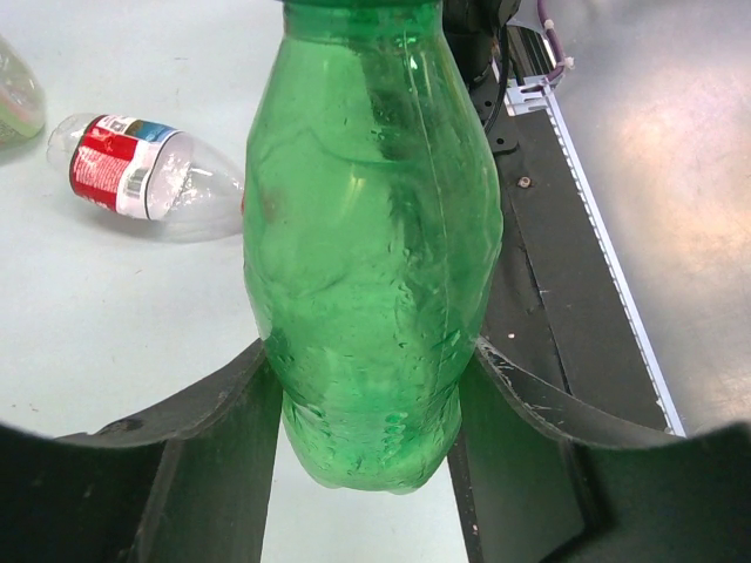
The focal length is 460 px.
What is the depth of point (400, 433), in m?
0.125
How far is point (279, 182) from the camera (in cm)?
8.3
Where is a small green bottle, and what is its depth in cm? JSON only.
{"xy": [370, 235], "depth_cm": 8.5}
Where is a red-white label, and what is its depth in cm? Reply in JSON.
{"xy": [142, 176], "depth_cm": 33.9}
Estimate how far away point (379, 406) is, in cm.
11.4
